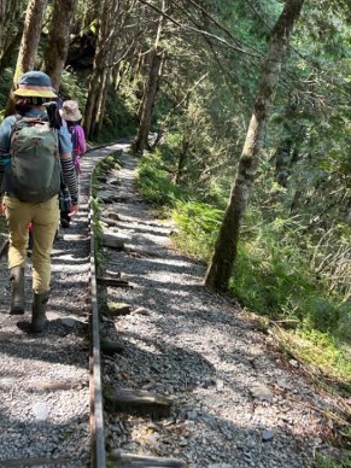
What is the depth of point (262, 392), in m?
4.93
